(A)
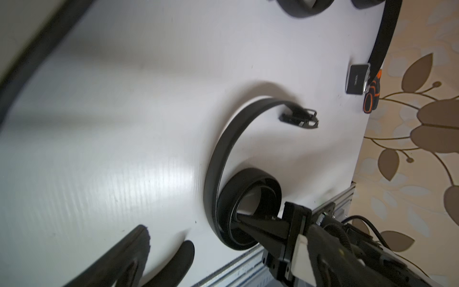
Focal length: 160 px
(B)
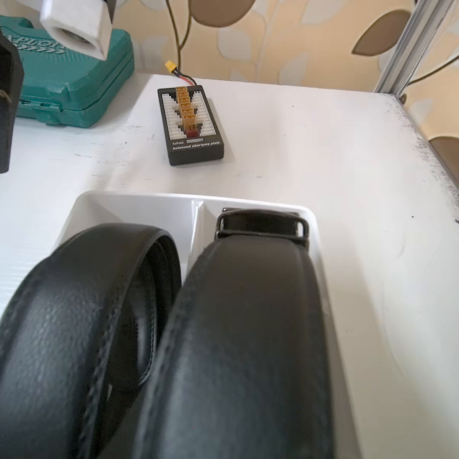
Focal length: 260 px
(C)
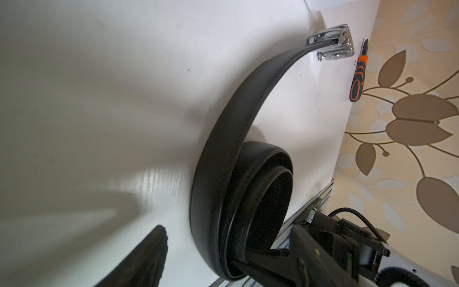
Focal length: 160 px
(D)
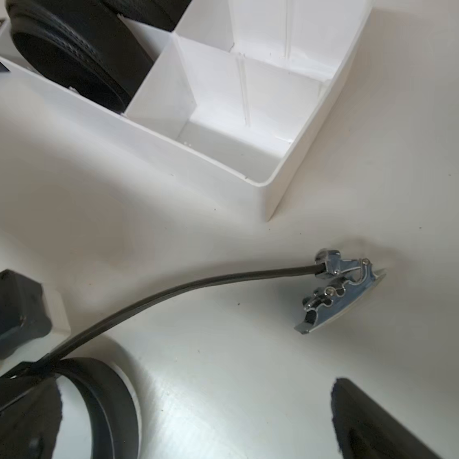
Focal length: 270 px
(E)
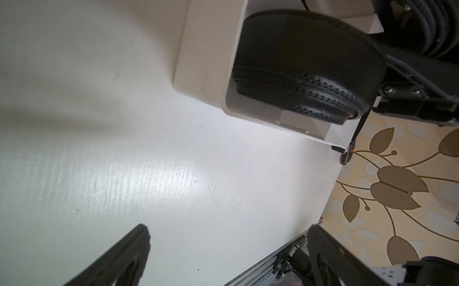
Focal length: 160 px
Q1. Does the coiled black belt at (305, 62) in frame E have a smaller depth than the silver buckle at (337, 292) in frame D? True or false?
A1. True.

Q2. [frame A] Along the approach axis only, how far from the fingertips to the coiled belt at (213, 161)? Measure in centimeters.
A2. Around 11.9 cm.

